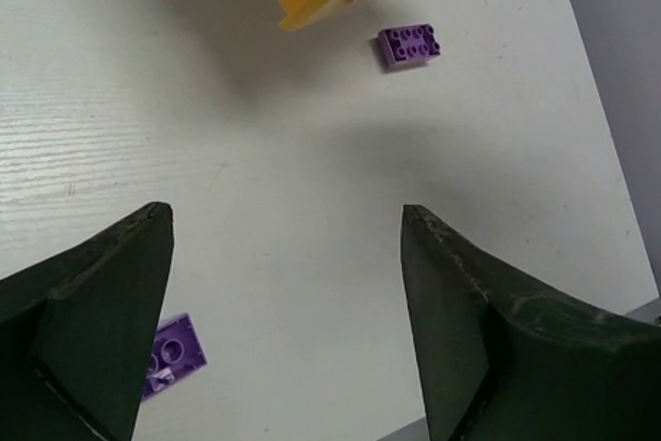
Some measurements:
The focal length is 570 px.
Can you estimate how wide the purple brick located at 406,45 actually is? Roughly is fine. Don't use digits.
three centimetres
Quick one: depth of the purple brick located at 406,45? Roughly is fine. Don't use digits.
fifty centimetres
